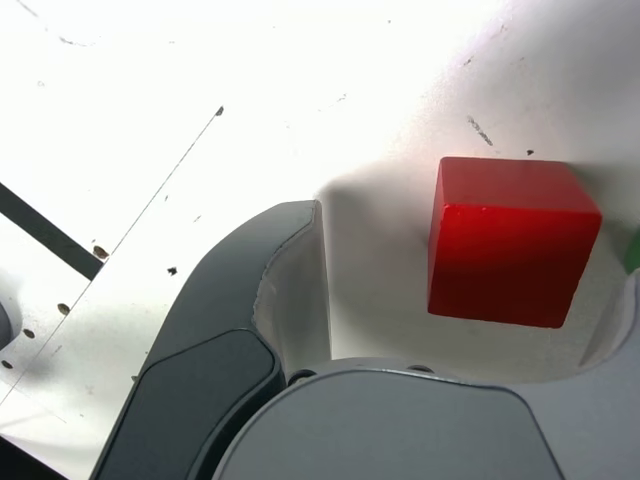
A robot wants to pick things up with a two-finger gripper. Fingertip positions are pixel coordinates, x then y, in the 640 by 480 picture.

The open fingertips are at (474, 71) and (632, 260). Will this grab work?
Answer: No

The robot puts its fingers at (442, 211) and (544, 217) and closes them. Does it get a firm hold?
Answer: No

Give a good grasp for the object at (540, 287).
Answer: [[389, 218], [605, 222]]

